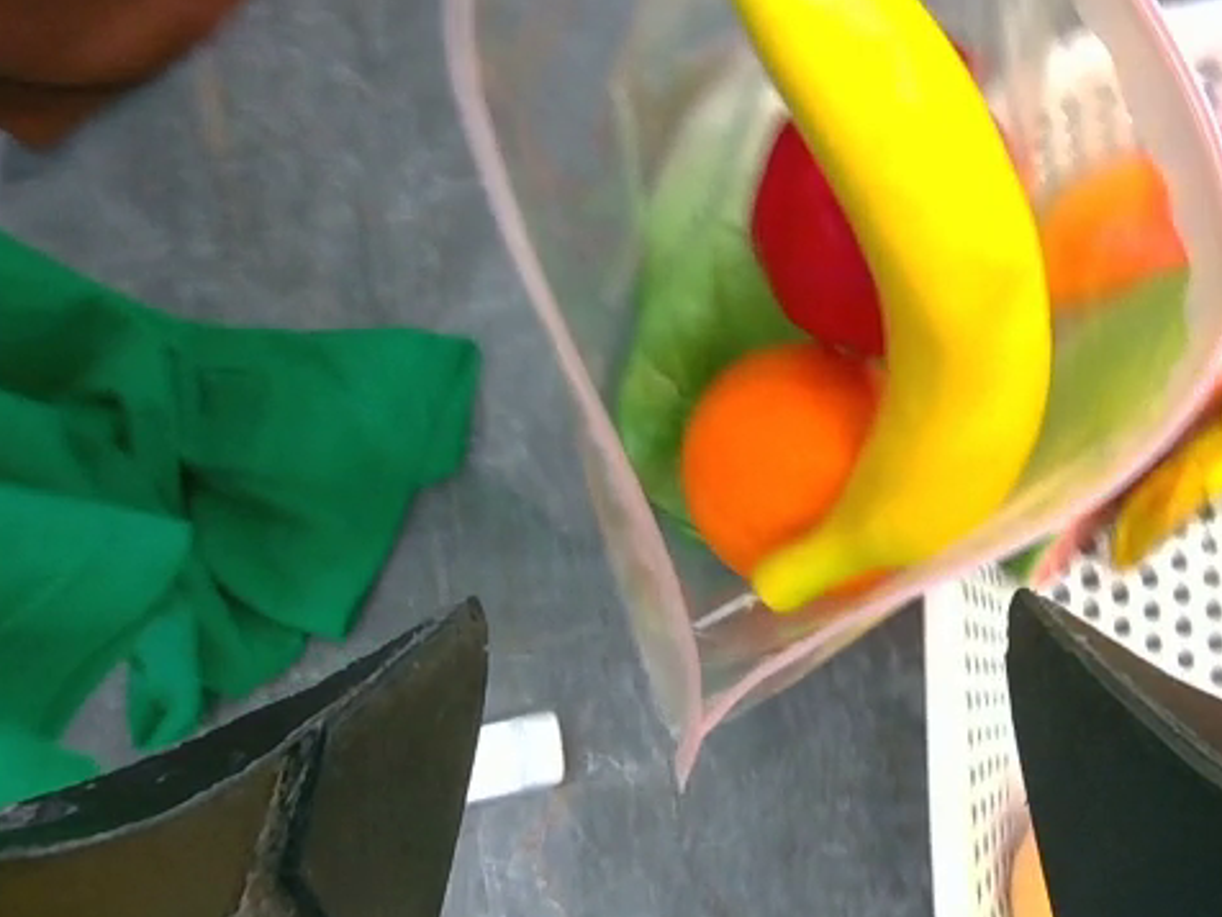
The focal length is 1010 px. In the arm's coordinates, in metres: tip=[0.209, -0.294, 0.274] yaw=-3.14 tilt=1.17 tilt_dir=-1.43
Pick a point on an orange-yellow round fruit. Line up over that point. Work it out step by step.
Orange-yellow round fruit: pixel (779, 427)
Where the gripper would land: (922, 701)
Offset right in the image: about -0.026 m
Offset up in the image: about 0.069 m
Image right, in the arm's axes = (cos(yaw), sin(yaw)) = (cos(-3.14), sin(-3.14)) = (-1.000, -0.002)
Image up, in the arm's axes = (-sin(yaw), cos(yaw)) = (0.002, -1.000)
Move = offset right * image right + offset up * image up = -0.026 * (-1.000, -0.002) + 0.069 * (0.002, -1.000) = (0.026, -0.069) m
Goal = tip + move = (0.209, -0.294) + (0.026, -0.069) = (0.235, -0.363) m
Length of the move = sqrt(0.026^2 + (-0.069)^2) = 0.074 m
Lined up before the move (within 0.02 m)? 0.074 >= 0.02, so no
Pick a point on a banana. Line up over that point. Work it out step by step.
Banana: pixel (886, 106)
Where the gripper would land: (922, 701)
Offset right in the image: about 0.022 m, after correcting for the viewing angle (in raw pixels, the point is left of the landing spot)
Offset up in the image: about 0.095 m
Image right, in the arm's axes = (cos(yaw), sin(yaw)) = (cos(-3.14), sin(-3.14)) = (-1.000, -0.002)
Image up, in the arm's axes = (-sin(yaw), cos(yaw)) = (0.002, -1.000)
Move = offset right * image right + offset up * image up = 0.022 * (-1.000, -0.002) + 0.095 * (0.002, -1.000) = (-0.022, -0.095) m
Goal = tip + move = (0.209, -0.294) + (-0.022, -0.095) = (0.187, -0.389) m
Length of the move = sqrt((-0.022)^2 + (-0.095)^2) = 0.098 m
Lined up before the move (within 0.02 m)? 0.098 >= 0.02, so no
